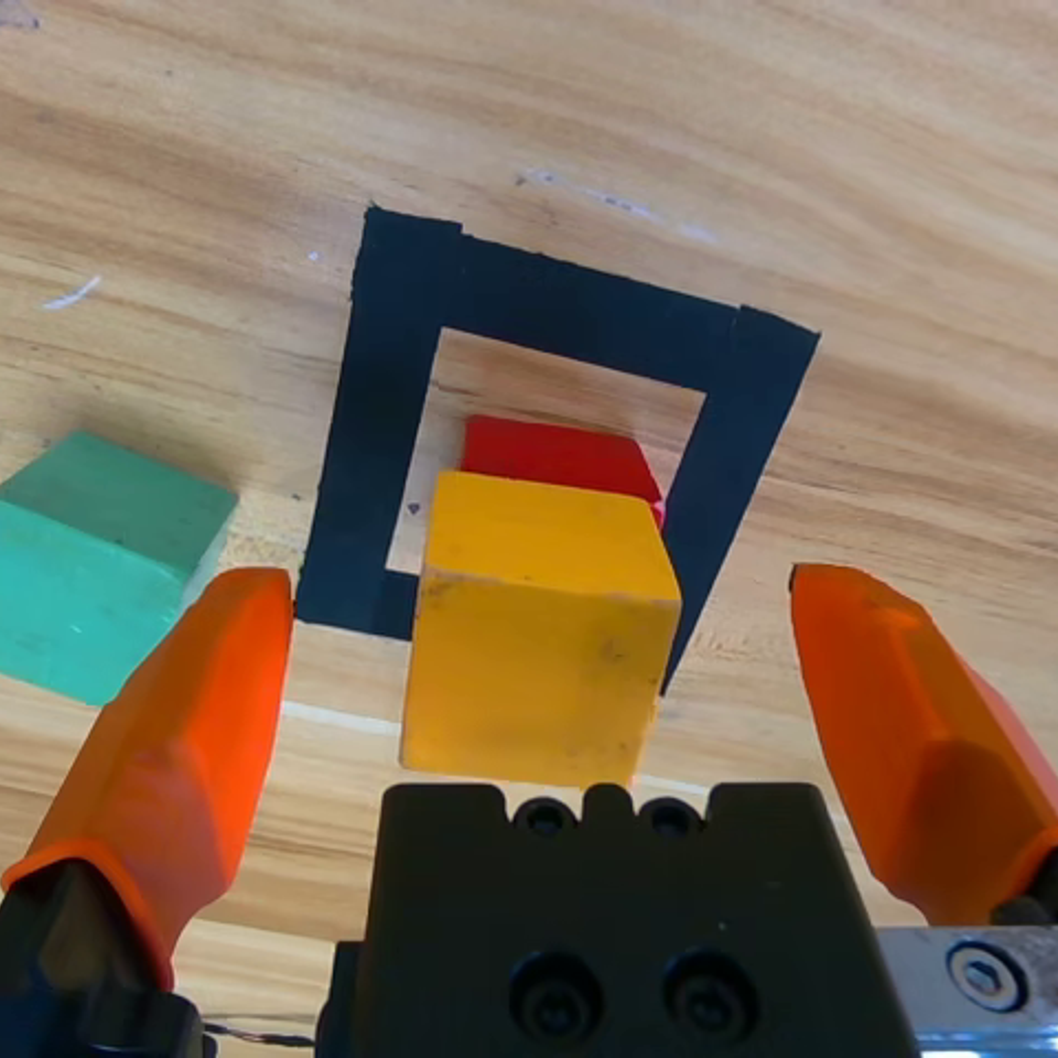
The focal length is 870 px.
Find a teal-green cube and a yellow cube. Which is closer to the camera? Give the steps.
Teal-green cube: pixel (100, 541), depth ≈ 16.9 cm
Yellow cube: pixel (549, 596), depth ≈ 13.1 cm
Comparison: 13.1 < 16.9
Answer: yellow cube
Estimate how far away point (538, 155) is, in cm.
17.5
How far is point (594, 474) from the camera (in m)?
0.182
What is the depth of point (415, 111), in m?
0.171
